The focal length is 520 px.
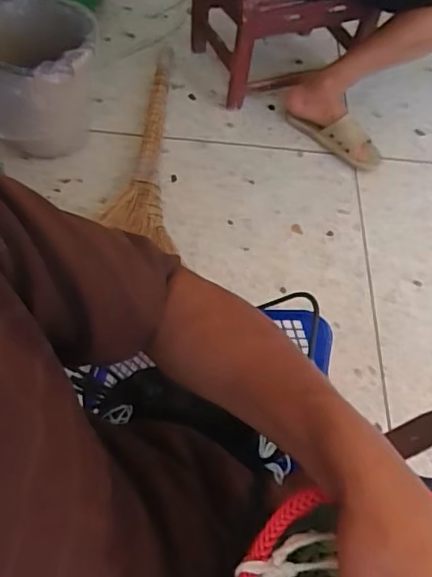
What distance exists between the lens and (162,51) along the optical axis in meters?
1.483

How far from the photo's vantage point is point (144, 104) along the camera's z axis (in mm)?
1339

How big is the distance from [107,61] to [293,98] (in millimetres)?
520

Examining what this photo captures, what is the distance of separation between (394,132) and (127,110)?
69.7cm

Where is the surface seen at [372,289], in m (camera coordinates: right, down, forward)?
(0.327, 0.002, 1.116)

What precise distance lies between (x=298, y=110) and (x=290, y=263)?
45.3 centimetres

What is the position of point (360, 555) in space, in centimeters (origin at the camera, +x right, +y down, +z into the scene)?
(7.2, 13.2, 26.3)

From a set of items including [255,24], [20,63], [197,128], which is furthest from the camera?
[197,128]

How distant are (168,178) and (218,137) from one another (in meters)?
0.194

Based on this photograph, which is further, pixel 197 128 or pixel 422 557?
pixel 197 128

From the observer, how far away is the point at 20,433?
0.246 m

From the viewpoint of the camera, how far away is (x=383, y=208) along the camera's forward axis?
4.066 feet

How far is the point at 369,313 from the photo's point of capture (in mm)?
1080

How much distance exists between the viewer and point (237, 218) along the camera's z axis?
1.185m

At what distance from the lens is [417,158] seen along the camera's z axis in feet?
4.461

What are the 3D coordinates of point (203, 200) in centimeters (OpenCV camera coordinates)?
(-2.9, -20.3, 120.2)

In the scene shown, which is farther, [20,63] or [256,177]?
[256,177]

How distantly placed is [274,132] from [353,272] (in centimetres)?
44.4

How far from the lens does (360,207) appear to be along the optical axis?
48.45 inches

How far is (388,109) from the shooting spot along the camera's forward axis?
1.432 metres

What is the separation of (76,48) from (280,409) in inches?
36.46

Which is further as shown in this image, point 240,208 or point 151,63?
point 151,63

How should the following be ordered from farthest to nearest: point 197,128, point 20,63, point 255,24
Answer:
point 197,128
point 255,24
point 20,63
